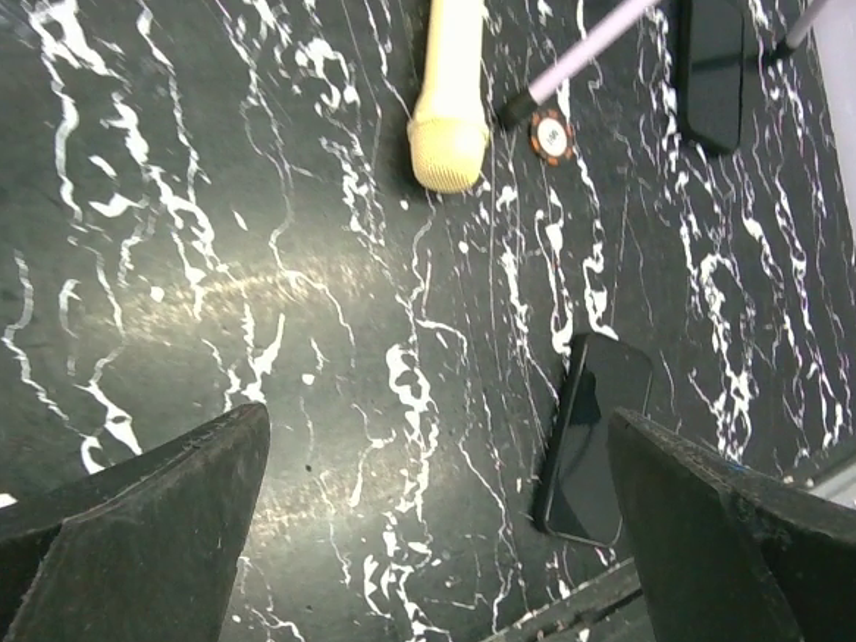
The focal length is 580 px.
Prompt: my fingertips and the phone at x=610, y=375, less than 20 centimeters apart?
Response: No.

